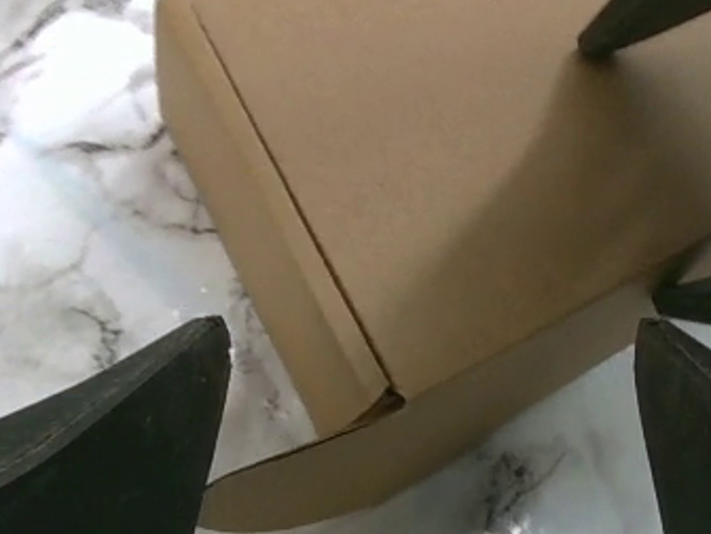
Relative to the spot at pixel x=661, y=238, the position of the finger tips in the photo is lower.
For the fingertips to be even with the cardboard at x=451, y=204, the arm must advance 29 mm.
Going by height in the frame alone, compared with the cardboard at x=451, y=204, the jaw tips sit lower.
